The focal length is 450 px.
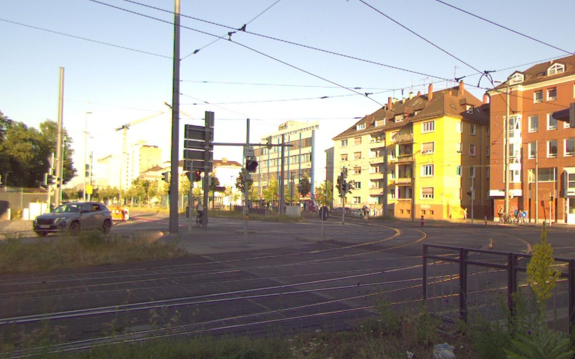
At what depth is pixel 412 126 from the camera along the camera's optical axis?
229 feet

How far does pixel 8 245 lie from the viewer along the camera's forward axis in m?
12.6

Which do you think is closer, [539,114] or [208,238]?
[208,238]

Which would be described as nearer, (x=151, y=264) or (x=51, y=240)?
(x=151, y=264)

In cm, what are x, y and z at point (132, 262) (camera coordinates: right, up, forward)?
(-353, -182, 1039)

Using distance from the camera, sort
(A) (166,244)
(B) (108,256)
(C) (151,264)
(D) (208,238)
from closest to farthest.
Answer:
(C) (151,264) → (B) (108,256) → (A) (166,244) → (D) (208,238)

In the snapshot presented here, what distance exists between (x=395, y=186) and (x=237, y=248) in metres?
62.4

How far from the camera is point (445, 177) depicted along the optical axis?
64781mm

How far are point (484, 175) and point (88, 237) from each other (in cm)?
6718

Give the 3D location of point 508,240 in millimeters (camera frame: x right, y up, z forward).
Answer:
(8981, -2371, 17531)

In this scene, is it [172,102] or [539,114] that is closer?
[172,102]

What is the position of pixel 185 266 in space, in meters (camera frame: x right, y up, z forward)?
(-2.23, -1.84, 9.93)

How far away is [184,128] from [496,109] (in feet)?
149

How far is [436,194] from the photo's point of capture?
6486 cm

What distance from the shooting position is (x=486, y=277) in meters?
8.62

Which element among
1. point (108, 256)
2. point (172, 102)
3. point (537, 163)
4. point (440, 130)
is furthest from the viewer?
point (440, 130)

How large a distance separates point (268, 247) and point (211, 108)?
16.6 metres

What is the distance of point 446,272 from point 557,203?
5071cm

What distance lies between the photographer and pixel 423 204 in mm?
66587

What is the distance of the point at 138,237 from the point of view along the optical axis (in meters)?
15.0

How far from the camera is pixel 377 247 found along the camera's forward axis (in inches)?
562

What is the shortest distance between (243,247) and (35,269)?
577 centimetres

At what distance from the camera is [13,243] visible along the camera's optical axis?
12801mm
